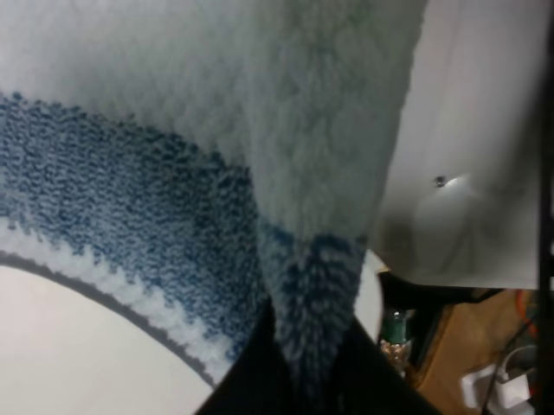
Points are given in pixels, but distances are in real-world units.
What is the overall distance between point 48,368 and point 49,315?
0.026 meters

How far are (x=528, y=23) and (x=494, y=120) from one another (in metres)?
0.040

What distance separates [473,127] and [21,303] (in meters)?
0.198

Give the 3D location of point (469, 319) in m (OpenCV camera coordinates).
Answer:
(0.433, 0.254, 1.184)

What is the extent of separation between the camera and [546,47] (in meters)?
0.219

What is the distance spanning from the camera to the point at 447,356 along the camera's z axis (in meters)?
1.201

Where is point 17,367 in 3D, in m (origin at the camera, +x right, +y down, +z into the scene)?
(-0.105, 0.065, 0.215)

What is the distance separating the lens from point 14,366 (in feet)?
0.705

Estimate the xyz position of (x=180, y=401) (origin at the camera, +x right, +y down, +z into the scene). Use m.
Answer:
(-0.043, 0.087, 0.237)

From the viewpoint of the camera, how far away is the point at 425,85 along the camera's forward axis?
21.4 cm

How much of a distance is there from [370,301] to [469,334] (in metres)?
1.066

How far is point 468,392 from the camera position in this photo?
1.256 metres

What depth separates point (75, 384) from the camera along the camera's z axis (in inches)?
8.84

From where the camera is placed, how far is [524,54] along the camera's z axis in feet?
0.715

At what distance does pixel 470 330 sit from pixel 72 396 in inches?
44.08

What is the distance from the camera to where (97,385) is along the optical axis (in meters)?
0.227

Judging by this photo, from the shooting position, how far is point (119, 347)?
22.2 cm

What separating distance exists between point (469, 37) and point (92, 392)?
0.214 meters
